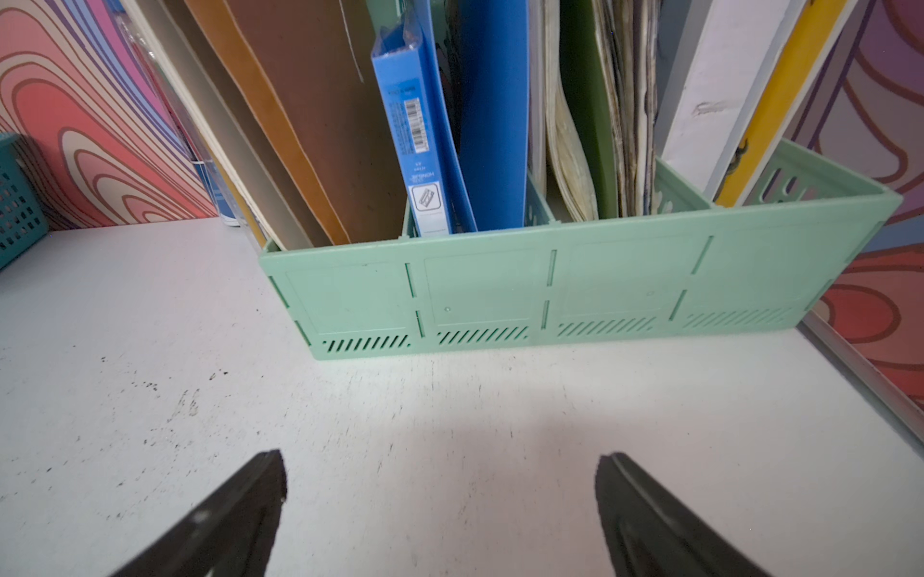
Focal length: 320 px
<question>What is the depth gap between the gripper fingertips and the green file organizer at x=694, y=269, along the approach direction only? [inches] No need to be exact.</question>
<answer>About 4 in</answer>
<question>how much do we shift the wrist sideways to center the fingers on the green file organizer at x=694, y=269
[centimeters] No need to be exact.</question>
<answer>Right 14 cm</answer>
